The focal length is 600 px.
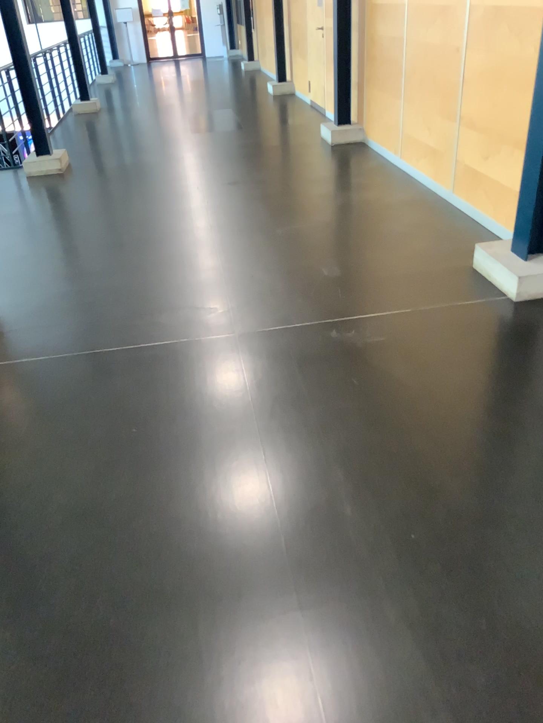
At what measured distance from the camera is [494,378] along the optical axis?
2572mm

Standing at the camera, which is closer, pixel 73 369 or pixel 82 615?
pixel 82 615

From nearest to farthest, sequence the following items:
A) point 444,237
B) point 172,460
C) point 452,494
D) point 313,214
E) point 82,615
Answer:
1. point 82,615
2. point 452,494
3. point 172,460
4. point 444,237
5. point 313,214

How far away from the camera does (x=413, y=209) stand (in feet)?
15.2

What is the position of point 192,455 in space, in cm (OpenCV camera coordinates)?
(-30, 39, 228)

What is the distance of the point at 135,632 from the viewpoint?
5.39 ft

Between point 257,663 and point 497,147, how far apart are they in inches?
134

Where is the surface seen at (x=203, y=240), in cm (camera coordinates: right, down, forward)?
(-48, -82, 431)

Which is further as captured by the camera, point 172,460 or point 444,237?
point 444,237

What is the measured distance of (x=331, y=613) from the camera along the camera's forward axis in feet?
5.43

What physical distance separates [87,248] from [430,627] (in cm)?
356

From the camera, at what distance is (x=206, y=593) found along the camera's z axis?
174cm

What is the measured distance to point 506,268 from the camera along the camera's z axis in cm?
336

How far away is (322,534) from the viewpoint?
6.23ft

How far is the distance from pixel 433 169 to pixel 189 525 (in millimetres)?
3979

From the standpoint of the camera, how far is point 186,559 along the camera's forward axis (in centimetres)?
185

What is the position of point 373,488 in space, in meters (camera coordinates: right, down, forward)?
(0.35, 0.46, 2.06)

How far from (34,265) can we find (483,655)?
3628 mm

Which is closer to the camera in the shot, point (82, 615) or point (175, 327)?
point (82, 615)

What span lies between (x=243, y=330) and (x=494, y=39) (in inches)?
94.8

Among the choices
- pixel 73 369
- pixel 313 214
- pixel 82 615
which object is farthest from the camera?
pixel 313 214

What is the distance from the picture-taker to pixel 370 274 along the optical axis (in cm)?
362

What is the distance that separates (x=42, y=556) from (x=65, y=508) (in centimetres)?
21
